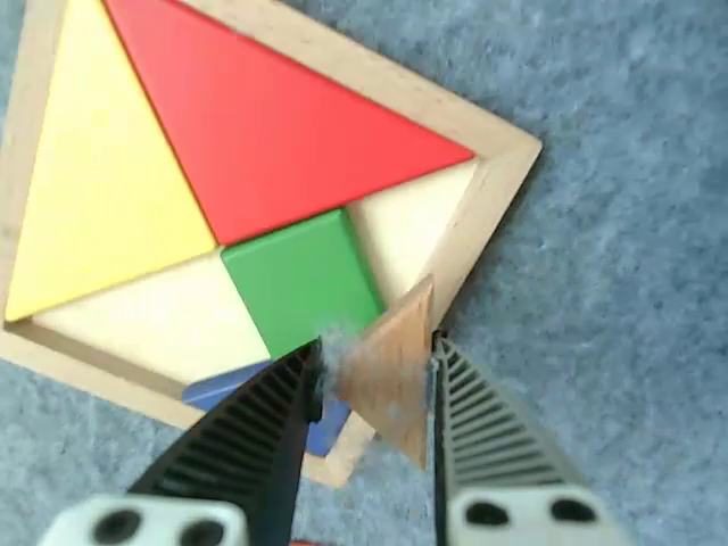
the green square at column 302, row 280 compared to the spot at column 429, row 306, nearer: the spot at column 429, row 306
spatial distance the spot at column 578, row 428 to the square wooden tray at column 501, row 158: 9.3 centimeters
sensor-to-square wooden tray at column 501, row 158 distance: 12.4 centimeters
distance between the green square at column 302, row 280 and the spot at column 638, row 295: 9.4 centimeters
